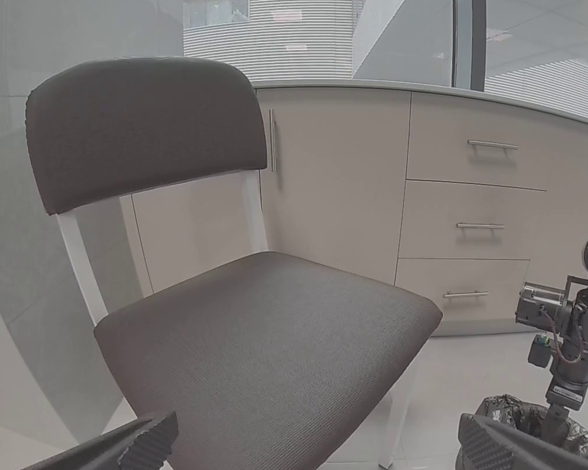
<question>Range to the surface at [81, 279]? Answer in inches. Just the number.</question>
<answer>15.2</answer>
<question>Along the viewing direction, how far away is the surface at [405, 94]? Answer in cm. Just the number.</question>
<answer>68.0</answer>
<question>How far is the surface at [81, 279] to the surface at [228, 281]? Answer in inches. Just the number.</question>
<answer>8.9</answer>
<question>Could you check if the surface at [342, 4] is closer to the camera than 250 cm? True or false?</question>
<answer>true</answer>
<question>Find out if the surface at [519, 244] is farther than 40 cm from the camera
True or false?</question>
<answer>true</answer>
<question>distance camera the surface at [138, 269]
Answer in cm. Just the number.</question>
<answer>88.9</answer>
